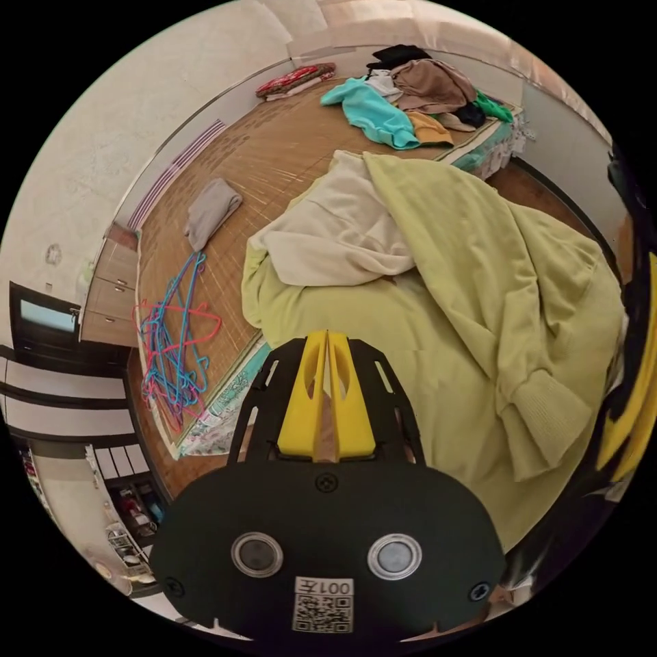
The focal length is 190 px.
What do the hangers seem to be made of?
Plastic, or plastic-coated wire
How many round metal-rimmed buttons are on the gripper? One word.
Two
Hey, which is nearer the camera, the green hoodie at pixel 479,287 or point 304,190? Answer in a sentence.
The green hoodie at pixel 479,287 is in front.
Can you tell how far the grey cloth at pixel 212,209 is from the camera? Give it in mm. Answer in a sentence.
The depth is 479 millimetres.
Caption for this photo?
A gripper faces a bed strewn with clothes and a pile of hangers.
